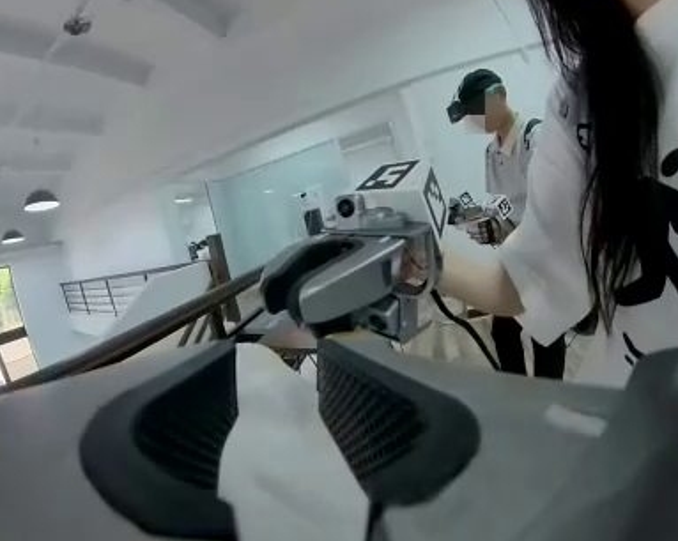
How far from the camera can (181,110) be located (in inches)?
101.61

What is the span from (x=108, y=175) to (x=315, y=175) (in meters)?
3.701

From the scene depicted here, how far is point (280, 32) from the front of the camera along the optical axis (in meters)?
2.056

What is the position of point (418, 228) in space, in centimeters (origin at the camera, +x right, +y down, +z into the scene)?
(6.2, -3.1, 21.0)

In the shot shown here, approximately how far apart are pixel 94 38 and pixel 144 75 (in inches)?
41.75

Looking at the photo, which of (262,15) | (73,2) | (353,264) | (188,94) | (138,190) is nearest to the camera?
(353,264)

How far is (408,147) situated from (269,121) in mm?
2267

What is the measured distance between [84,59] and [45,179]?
10.904ft

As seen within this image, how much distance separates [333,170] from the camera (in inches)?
174.15

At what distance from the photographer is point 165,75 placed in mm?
2438

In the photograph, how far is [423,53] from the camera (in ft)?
6.364

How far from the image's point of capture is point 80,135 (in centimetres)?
269.6

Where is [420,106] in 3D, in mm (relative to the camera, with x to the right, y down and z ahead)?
(954, -1691, 2551)

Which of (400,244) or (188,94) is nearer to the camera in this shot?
(400,244)

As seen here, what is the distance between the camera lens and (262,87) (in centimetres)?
231.1

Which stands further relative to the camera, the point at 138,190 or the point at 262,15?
the point at 138,190

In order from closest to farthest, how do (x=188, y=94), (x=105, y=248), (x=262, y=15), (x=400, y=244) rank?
(x=400, y=244), (x=262, y=15), (x=188, y=94), (x=105, y=248)

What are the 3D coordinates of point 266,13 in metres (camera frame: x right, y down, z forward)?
(-0.648, -2.774, 1.981)

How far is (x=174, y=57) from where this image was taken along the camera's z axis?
230.7 centimetres

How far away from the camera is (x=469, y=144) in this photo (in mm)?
2642

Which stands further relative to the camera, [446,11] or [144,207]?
[144,207]

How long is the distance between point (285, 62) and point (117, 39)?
2.030 metres

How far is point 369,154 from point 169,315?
4295mm
